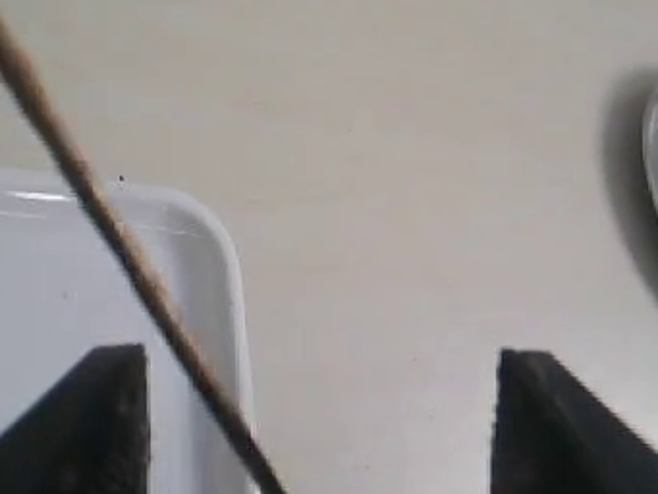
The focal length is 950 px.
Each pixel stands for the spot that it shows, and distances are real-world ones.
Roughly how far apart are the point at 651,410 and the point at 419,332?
0.486ft

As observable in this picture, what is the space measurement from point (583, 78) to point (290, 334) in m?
0.286

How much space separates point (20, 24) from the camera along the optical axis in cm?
34.8

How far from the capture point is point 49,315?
317 mm

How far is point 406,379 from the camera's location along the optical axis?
40.0 cm

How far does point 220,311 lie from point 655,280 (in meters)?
0.282

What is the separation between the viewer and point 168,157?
0.367m

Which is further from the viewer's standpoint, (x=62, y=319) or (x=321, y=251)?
(x=321, y=251)

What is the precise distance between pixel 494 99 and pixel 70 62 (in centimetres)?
24.0

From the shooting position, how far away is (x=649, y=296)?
52.2cm

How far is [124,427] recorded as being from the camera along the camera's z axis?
106 millimetres

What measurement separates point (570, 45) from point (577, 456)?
1.676 feet

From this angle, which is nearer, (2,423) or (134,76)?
(2,423)

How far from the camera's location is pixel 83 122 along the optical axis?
34.9 cm

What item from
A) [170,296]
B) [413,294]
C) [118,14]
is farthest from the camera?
[413,294]

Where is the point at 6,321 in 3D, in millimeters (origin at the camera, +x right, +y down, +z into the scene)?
(-103, 23, 308)

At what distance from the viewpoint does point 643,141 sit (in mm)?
546

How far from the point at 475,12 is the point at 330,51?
12.0cm

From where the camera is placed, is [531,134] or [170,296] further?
[531,134]

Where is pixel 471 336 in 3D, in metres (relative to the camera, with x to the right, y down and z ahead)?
(0.064, 0.040, 0.431)

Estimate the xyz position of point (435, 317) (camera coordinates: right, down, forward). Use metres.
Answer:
(0.047, 0.031, 0.423)

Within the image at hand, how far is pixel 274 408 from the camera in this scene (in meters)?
0.358

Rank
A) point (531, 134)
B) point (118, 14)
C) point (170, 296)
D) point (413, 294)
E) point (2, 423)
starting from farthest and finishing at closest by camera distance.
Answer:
point (531, 134)
point (413, 294)
point (118, 14)
point (170, 296)
point (2, 423)
